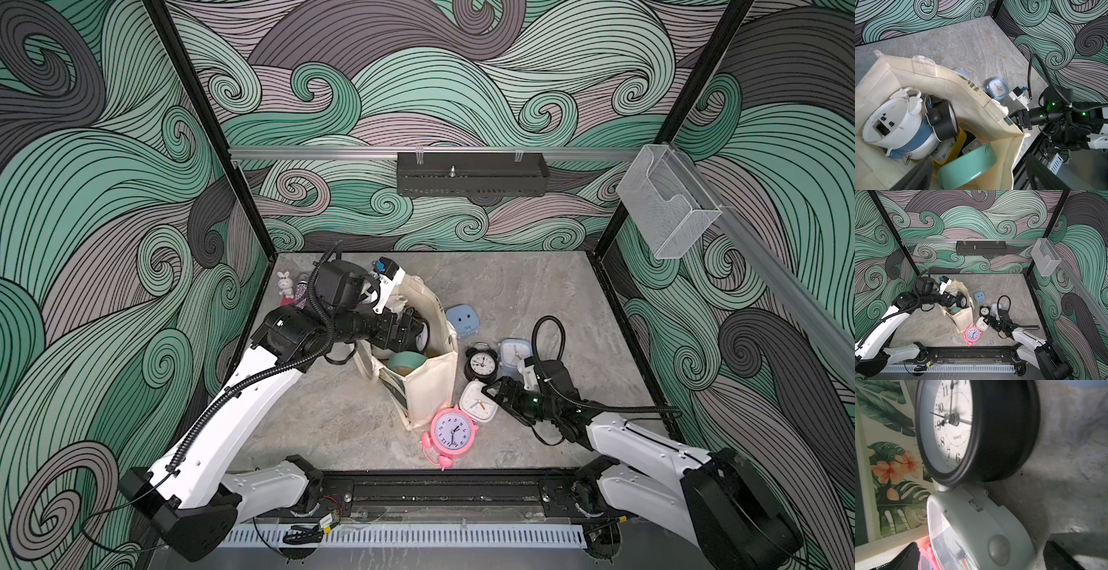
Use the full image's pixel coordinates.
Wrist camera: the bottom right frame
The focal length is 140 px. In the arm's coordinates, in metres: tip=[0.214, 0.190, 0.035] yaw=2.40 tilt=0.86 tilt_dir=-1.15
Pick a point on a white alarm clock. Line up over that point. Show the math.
White alarm clock: pixel (979, 536)
Spot straight below the gripper: (1009, 530)
Offset right in the picture ≈ 0.008 m, after correcting for the viewing angle (in raw pixels, the point is left of the landing spot)
Offset up in the picture ≈ 0.017 m, after correcting for the viewing angle (in raw pixels, the point is below the landing spot)
Picture right, in the arm's axes = (cos(yaw), sin(yaw)) = (cos(2.40), sin(2.40)) = (-0.737, 0.675)
Picture up, in the arm's axes = (-sin(yaw), cos(yaw)) = (-0.675, -0.737)
Move = offset right · picture right + offset up · picture up = 0.008 · (-0.737, 0.675) + 0.017 · (-0.675, -0.737) = (-0.017, -0.007) m
New position = tip + move = (0.214, 0.190) + (-0.017, -0.007) = (0.197, 0.183) m
Distance to move = √((-0.017)² + (-0.007)²) = 0.018 m
Lined up to begin with (within 0.02 m)? 0.018 < 0.02, so yes
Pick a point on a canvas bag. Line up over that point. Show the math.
Canvas bag: pixel (887, 420)
Spot straight below the gripper: (1009, 530)
Offset right in the picture ≈ -0.173 m
Offset up in the picture ≈ 0.095 m
Picture right, in the arm's axes = (cos(yaw), sin(yaw)) = (cos(2.40), sin(2.40)) = (-0.737, 0.675)
Picture up, in the arm's axes = (-sin(yaw), cos(yaw)) = (-0.675, -0.737)
Move = offset right · picture right + offset up · picture up = -0.173 · (-0.737, 0.675) + 0.095 · (-0.675, -0.737) = (0.063, -0.187) m
New position = tip + move = (0.214, 0.190) + (0.063, -0.187) = (0.277, 0.003) m
Distance to move = √(0.063² + (-0.187)²) = 0.197 m
Lined up to begin with (within 0.02 m)? 0.197 ≥ 0.02, so no
